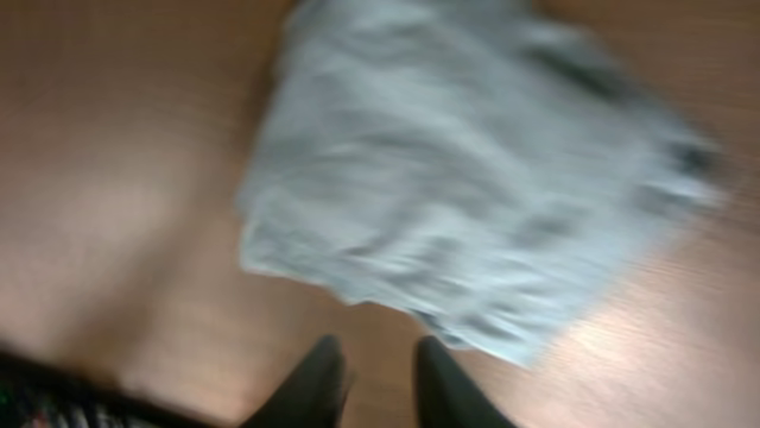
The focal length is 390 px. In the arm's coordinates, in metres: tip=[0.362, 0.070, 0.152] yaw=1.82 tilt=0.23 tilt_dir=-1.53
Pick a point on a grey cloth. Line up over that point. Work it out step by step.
Grey cloth: at (476, 170)
Spot straight below the gripper: (436, 175)
Gap right in the image ~ 0.024 m
Gap up in the image ~ 0.005 m
Image right, in the arm's axes = (cos(yaw), sin(yaw)) = (cos(1.82), sin(1.82)) = (-0.247, 0.969)
Image up, in the arm's axes = (-sin(yaw), cos(yaw)) = (-0.969, -0.247)
Move = gap right * image right + gap up * image up = 0.024 * (-0.247, 0.969) + 0.005 * (-0.969, -0.247) = (-0.011, 0.022) m
Target = tip + move = (0.362, 0.070) + (-0.011, 0.022) = (0.351, 0.092) m
Distance to move = sqrt((-0.011)**2 + 0.022**2) = 0.025 m
Lined up before moving (within 0.02 m)? 0.025 >= 0.02, so no
